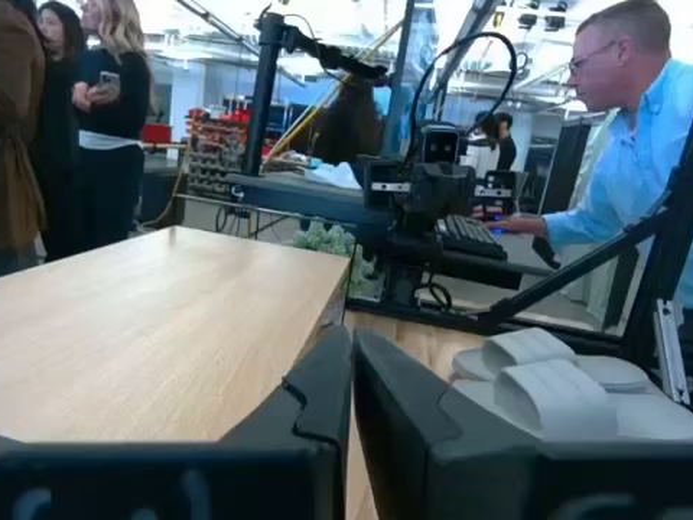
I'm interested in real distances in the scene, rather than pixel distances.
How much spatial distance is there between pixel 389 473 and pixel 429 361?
42.2cm

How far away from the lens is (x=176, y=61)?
140.85 inches

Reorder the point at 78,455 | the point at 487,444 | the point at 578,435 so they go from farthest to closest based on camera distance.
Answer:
1. the point at 578,435
2. the point at 487,444
3. the point at 78,455

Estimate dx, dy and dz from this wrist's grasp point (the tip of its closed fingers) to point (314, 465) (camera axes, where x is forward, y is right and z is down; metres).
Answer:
(-0.075, -0.003, -0.005)

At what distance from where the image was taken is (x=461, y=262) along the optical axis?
0.732 m

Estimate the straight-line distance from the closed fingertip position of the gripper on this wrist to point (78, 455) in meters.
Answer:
0.080

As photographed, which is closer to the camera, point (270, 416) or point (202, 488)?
point (202, 488)

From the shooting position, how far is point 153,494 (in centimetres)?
3.5

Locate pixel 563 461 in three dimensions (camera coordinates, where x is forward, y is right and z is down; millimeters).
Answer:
(36, 16, 15)

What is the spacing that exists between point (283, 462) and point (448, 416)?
37 mm

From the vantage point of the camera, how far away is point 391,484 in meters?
0.074

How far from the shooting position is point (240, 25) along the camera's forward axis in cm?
352.1

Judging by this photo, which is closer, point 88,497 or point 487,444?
point 88,497

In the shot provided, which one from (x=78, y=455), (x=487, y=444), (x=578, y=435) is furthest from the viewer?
(x=578, y=435)

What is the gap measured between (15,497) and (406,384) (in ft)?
0.180

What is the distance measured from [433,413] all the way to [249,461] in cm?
3.8

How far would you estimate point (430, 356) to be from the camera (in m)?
0.498

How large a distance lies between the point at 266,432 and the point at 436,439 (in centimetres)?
2.2

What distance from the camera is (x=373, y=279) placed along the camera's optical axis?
70.5 centimetres

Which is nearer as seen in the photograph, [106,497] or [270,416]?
[106,497]

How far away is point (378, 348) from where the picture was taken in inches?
3.59

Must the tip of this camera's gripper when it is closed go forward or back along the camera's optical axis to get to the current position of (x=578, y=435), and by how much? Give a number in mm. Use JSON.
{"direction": "forward", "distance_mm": 274}

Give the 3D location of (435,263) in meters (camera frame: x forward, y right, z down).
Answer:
(0.731, 0.134, 0.006)

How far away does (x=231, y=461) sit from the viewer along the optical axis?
3.4cm

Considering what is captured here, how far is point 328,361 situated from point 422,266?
0.661 meters

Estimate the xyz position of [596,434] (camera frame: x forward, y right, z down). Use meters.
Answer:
(0.387, 0.199, 0.139)
